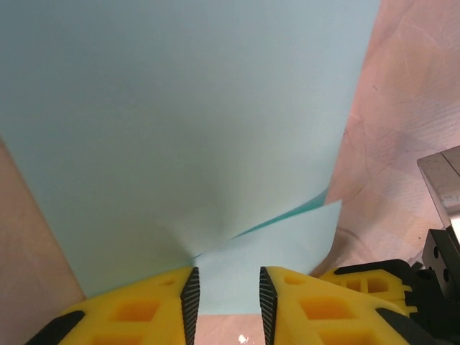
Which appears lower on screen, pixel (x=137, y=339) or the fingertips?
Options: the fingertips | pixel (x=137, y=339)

pixel (x=137, y=339)

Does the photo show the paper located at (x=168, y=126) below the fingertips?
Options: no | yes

no

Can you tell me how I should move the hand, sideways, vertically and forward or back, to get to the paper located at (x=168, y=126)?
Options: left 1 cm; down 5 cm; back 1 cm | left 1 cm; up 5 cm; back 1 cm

left 1 cm; up 5 cm; back 1 cm

